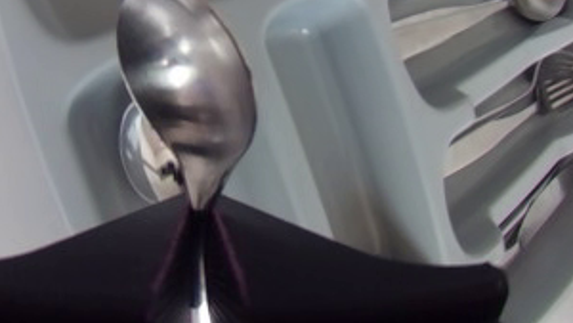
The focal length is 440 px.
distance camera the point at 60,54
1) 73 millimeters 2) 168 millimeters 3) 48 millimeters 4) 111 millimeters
4) 111 millimeters
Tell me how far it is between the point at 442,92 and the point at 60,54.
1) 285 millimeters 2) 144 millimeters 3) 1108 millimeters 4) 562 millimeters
2) 144 millimeters
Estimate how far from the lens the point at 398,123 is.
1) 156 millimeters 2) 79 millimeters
1) 156 millimeters
